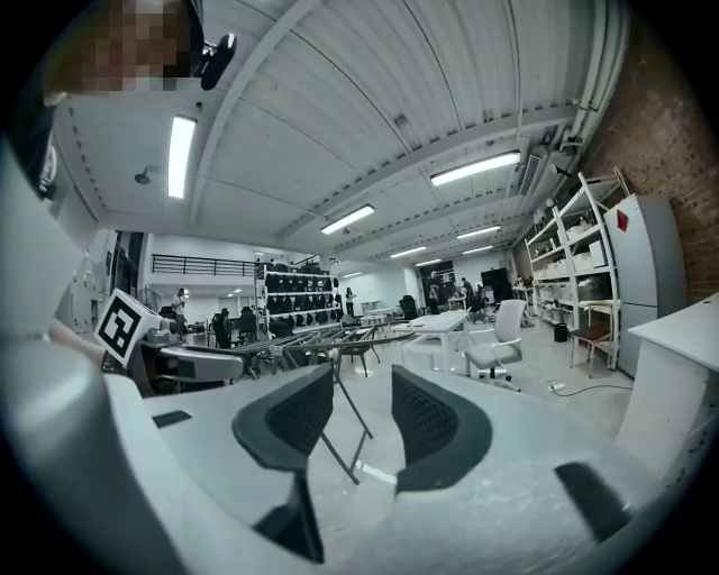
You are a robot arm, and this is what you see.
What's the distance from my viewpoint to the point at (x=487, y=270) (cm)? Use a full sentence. The camera sees the point at (x=487, y=270) at a depth of 441.9 cm.
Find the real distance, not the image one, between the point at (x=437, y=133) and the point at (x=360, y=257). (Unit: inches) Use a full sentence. In the real scene, the point at (x=437, y=133) and the point at (x=360, y=257) are separated by 142.7 in, point to point.
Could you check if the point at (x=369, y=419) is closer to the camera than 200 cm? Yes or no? Yes
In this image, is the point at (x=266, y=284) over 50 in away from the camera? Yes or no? Yes
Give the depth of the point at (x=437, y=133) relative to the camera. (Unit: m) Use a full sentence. From where the picture was taken, the point at (x=437, y=133) is about 1.557 m away.
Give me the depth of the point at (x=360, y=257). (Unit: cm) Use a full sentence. From where the picture was taken, the point at (x=360, y=257) is about 486.6 cm away.
